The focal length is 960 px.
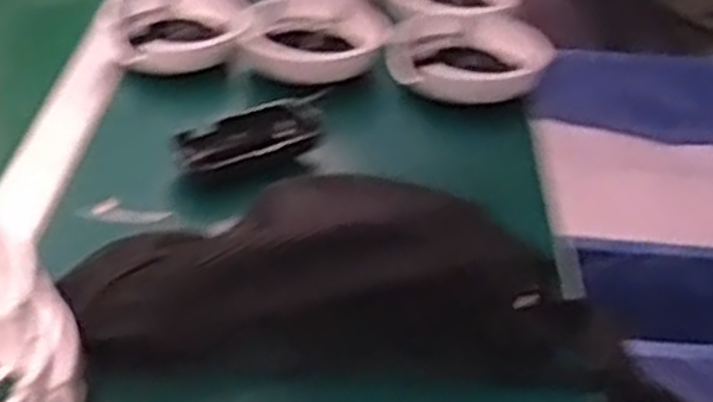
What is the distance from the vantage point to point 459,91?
778 mm

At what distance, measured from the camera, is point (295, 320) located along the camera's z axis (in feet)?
1.733

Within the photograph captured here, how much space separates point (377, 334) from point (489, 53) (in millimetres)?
399

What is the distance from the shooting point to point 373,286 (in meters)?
0.529

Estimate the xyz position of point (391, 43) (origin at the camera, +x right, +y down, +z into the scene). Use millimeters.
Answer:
(26, -128, 797)

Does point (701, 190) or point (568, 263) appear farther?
point (701, 190)

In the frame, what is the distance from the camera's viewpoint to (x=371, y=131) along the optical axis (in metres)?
0.826

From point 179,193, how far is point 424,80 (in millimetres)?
233

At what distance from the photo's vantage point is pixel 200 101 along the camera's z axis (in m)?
0.818

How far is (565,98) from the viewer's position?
1.415 m

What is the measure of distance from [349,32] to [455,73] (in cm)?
12.3

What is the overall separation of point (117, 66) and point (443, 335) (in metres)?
0.402

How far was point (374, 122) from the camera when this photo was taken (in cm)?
82.2

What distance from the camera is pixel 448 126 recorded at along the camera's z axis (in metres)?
0.806

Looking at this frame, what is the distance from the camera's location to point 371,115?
82.0 centimetres

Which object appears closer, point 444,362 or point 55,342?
point 55,342

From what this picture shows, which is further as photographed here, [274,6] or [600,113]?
[600,113]

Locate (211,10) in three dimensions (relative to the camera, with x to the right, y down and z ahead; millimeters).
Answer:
(-129, -169, 845)

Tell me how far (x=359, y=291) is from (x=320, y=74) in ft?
0.988

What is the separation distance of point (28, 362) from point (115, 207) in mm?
238

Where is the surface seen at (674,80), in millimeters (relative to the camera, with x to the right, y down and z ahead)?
(394, -153, 1296)

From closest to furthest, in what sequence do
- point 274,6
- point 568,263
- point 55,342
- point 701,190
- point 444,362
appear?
point 55,342 → point 444,362 → point 568,263 → point 274,6 → point 701,190

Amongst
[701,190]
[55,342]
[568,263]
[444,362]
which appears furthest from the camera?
[701,190]
